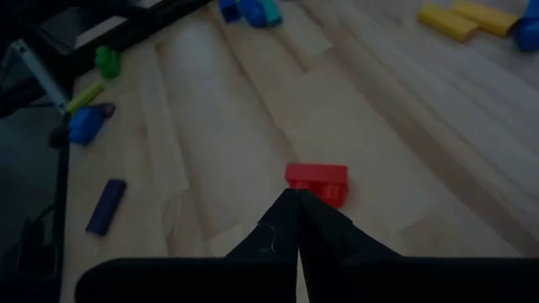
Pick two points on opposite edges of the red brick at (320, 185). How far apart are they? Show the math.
Actual span ≈ 5.9 cm
Edges: (289, 183), (348, 187)
Apparent span = √((348 - 289)² + (187 - 183)²) = 59 px
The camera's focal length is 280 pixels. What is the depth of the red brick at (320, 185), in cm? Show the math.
Depth = focal length · actual span / apparent span = 280 · 5.9 / 59 = 28.0 cm
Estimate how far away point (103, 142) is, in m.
0.458
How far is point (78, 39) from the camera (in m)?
0.683
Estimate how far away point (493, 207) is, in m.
0.247
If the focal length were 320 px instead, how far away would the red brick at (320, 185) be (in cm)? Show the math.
Depth = focal length · actual span / apparent span = 320 · 5.9 / 59 = 32.0 cm
